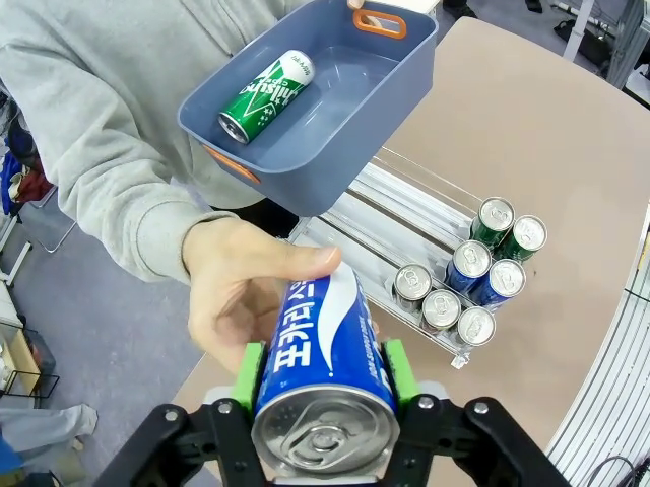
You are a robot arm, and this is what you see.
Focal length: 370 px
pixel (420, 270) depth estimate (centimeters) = 48.5
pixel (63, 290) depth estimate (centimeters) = 180.5
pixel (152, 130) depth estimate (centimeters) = 46.3
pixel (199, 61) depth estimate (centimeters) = 43.1
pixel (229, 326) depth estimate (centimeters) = 21.8
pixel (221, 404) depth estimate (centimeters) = 10.3
